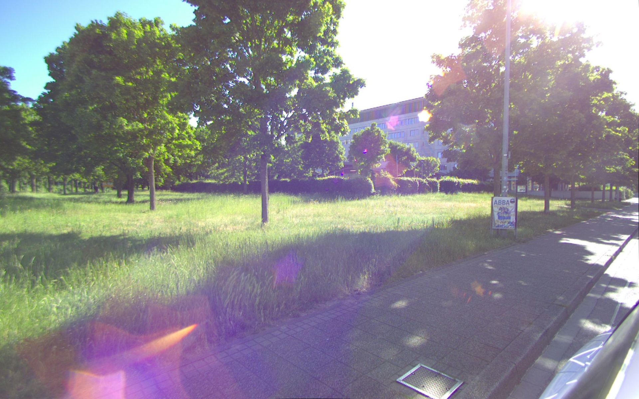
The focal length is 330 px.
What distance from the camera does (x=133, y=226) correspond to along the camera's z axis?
35.7 ft

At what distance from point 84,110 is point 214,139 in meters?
6.93

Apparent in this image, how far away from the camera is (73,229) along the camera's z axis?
32.0ft

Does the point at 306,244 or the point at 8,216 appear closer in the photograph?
the point at 306,244

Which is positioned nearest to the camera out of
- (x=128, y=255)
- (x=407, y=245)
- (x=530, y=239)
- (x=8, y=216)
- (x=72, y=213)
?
(x=128, y=255)

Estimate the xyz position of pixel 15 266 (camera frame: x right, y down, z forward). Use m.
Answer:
(-4.27, 0.98, 4.71)

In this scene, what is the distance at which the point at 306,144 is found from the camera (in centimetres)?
4048

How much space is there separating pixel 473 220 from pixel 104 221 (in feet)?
47.2

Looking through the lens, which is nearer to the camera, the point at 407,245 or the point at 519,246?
the point at 407,245

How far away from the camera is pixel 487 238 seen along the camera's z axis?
27.8ft

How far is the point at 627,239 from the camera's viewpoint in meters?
9.57

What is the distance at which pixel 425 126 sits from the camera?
1415cm

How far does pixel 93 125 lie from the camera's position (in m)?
15.1

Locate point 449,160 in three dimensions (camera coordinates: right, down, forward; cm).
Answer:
(555, -140, 1364)

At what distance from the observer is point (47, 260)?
5.01 meters

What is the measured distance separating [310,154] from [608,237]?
109 feet

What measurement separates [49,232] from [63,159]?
1536 cm

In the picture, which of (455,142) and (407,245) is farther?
(455,142)

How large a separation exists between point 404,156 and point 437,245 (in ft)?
118

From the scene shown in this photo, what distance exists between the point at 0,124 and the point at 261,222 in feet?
56.1

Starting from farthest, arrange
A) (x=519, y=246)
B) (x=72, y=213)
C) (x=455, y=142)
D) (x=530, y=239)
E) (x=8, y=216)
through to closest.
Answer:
1. (x=455, y=142)
2. (x=72, y=213)
3. (x=8, y=216)
4. (x=530, y=239)
5. (x=519, y=246)

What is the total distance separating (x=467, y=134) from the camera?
12.2 meters

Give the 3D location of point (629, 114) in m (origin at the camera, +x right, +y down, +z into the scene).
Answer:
(21.13, -5.25, 22.19)
